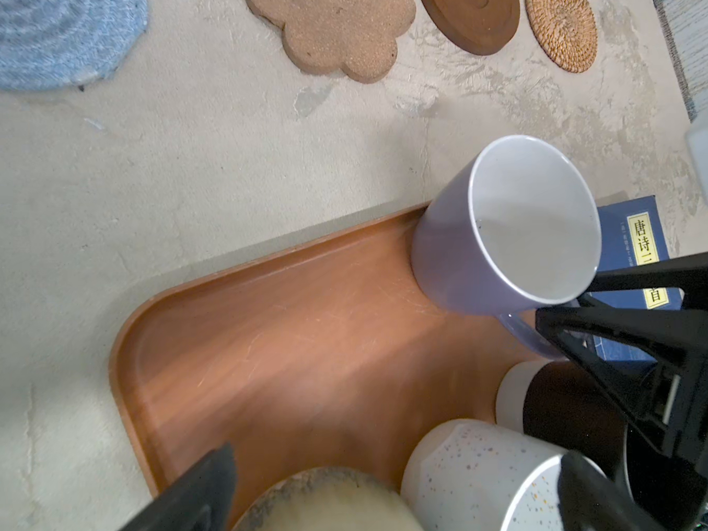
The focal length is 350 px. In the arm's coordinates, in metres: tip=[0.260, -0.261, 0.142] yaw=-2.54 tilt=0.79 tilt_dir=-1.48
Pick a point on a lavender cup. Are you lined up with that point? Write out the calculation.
Lavender cup: at (485, 259)
Where the gripper would land, going straight down: (296, 407)
Error right in the image ≈ 0.073 m
Error up in the image ≈ 0.071 m
Image right, in the arm's axes = (cos(yaw), sin(yaw)) = (cos(-2.54), sin(-2.54)) = (-0.824, -0.566)
Image up, in the arm's axes = (-sin(yaw), cos(yaw)) = (0.566, -0.824)
Move = error right × image right + error up × image up = 0.073 × (-0.824, -0.566) + 0.071 × (0.566, -0.824) = (-0.020, -0.100) m
Goal = tip + move = (0.260, -0.261) + (-0.020, -0.100) = (0.240, -0.361) m
Distance to move = √((-0.020)² + (-0.100)²) = 0.102 m
Lined up (within 0.02 m)? 0.102 ≥ 0.02, so no
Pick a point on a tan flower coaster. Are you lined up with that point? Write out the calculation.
Tan flower coaster: at (343, 13)
Where the gripper would land, going straight down: (296, 407)
Error right in the image ≈ 0.018 m
Error up in the image ≈ 0.246 m
Image right, in the arm's axes = (cos(yaw), sin(yaw)) = (cos(-2.54), sin(-2.54)) = (-0.824, -0.566)
Image up, in the arm's axes = (-sin(yaw), cos(yaw)) = (0.566, -0.824)
Move = error right × image right + error up × image up = 0.018 × (-0.824, -0.566) + 0.246 × (0.566, -0.824) = (0.124, -0.213) m
Goal = tip + move = (0.260, -0.261) + (0.124, -0.213) = (0.384, -0.474) m
Distance to move = √(0.124² + (-0.213)²) = 0.246 m
Lined up (within 0.02 m)? 0.246 ≥ 0.02, so no
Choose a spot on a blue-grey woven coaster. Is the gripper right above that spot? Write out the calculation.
Blue-grey woven coaster: at (8, 28)
Where the gripper would land, going straight down: (296, 407)
Error right in the image ≈ -0.143 m
Error up in the image ≈ 0.170 m
Image right, in the arm's axes = (cos(yaw), sin(yaw)) = (cos(-2.54), sin(-2.54)) = (-0.824, -0.566)
Image up, in the arm's axes = (-sin(yaw), cos(yaw)) = (0.566, -0.824)
Move = error right × image right + error up × image up = -0.143 × (-0.824, -0.566) + 0.170 × (0.566, -0.824) = (0.214, -0.059) m
Goal = tip + move = (0.260, -0.261) + (0.214, -0.059) = (0.474, -0.320) m
Distance to move = √(0.214² + (-0.059)²) = 0.222 m
Lined up (within 0.02 m)? 0.222 ≥ 0.02, so no
